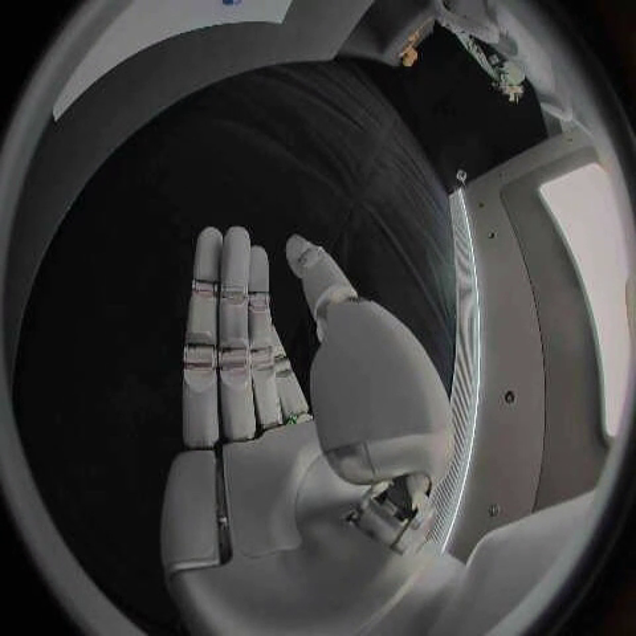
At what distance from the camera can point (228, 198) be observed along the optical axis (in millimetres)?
528

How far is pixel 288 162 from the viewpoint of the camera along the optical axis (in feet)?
2.23

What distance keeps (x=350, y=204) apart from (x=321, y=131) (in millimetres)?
425

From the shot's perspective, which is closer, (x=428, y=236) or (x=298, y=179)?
(x=298, y=179)

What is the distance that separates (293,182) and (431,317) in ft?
3.68

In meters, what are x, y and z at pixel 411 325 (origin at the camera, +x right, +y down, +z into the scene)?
(0.577, 0.031, 0.956)

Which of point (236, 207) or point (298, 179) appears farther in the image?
point (298, 179)

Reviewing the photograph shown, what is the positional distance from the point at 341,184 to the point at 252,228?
0.54 m

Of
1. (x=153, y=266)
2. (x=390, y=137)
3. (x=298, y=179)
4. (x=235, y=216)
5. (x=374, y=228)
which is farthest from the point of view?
(x=390, y=137)

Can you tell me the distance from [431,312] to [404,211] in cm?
62.1

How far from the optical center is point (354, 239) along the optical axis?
811mm

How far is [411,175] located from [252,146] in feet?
4.94

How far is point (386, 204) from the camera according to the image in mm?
1013

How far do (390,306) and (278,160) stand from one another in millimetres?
770

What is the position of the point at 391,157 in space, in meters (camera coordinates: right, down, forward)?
(0.672, -1.106, 1.206)

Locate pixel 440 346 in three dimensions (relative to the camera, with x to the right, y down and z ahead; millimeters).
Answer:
(971, 169, 1153)

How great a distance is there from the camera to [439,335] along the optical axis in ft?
3.80

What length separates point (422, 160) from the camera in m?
1.67

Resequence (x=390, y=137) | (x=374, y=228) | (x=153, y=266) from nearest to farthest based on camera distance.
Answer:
(x=153, y=266) → (x=374, y=228) → (x=390, y=137)

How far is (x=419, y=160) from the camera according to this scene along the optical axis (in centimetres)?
160.4

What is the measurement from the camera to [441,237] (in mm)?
1500

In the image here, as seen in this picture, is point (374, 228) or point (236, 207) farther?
point (374, 228)

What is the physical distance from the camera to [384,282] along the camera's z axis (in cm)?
87.9
